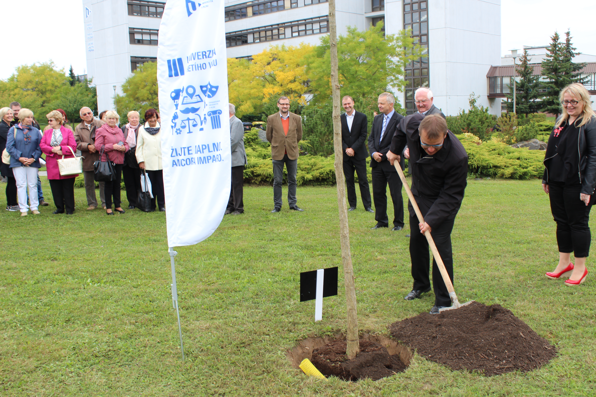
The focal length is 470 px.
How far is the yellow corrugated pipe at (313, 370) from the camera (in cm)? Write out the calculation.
Edges: (304, 358), (323, 379)
Physical span ~ 20.3 cm
Span in the image = sqrt((323 - 304)**2 + (379 - 358)**2) = 28 px
Distance from the camera = focal length * physical span / span in the image = 470 * 20.3 / 28 = 340.8 cm
